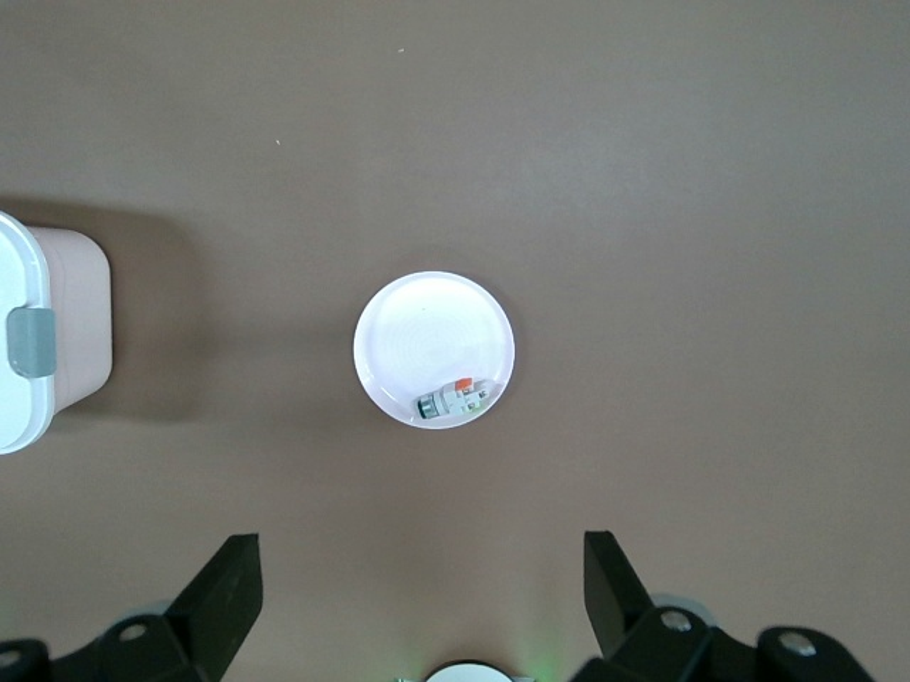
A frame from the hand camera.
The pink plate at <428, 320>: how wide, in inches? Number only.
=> 7.3
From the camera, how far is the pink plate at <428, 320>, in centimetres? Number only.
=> 63.9
